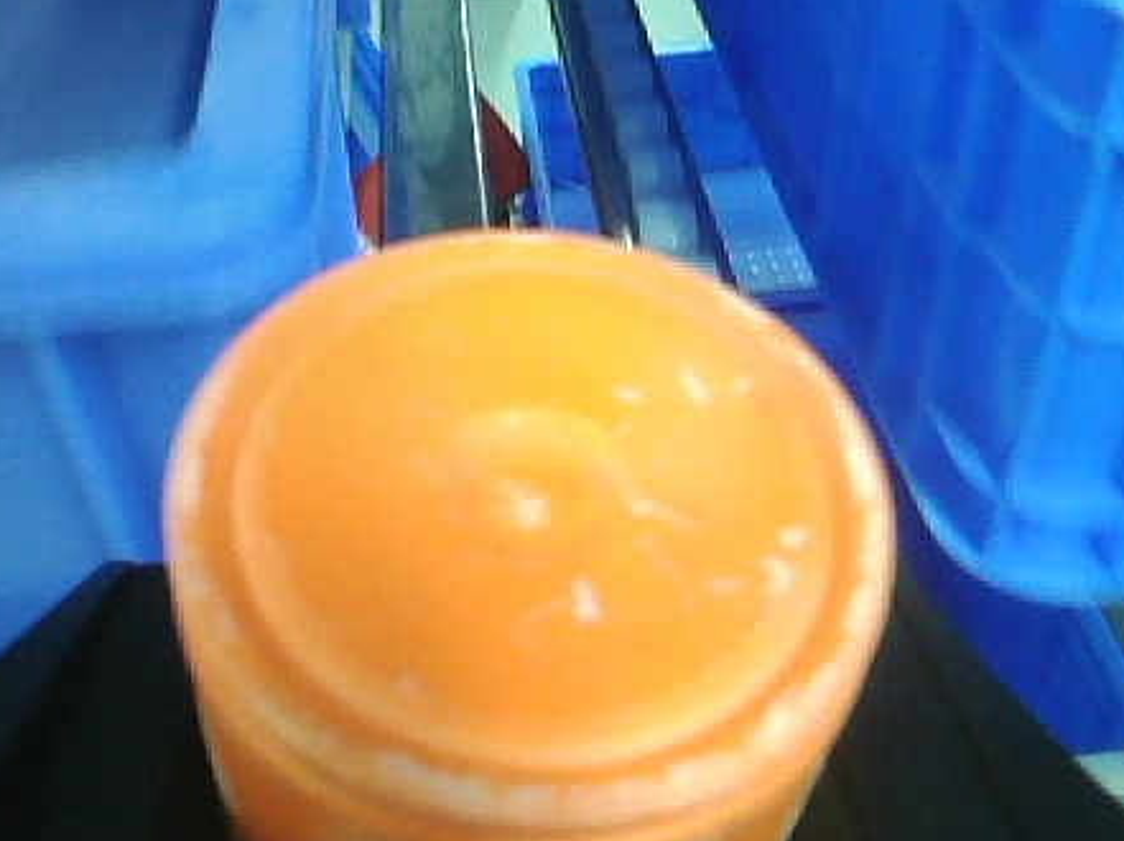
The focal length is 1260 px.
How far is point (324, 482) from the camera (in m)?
0.08
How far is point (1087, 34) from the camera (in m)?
0.23
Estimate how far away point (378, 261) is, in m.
0.09
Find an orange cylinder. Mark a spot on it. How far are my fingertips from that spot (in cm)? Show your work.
Where the fingertips would meet: at (480, 591), depth ≈ 12.0 cm
Orange cylinder: at (531, 513), depth ≈ 7.7 cm
Ahead = object depth - fingertip depth = 7.7 - 12.0 = -4.3 cm
Right of the fingertips ≈ 0.3 cm
Down from the fingertips ≈ -1.6 cm
Straight-line distance = √(ahead² + right² + down²) = √((-4.3)² + 0.3² + (-1.6)²) = 4.6 cm
